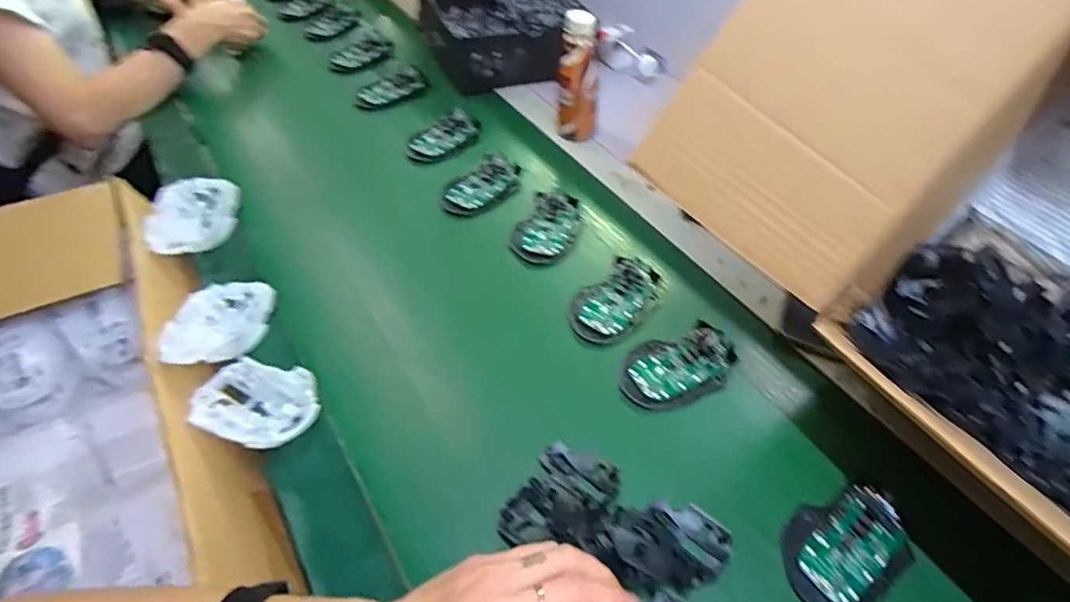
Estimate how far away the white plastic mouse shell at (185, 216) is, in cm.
61.1
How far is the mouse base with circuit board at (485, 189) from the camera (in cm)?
69.8
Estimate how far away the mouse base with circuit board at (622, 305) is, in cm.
58.5
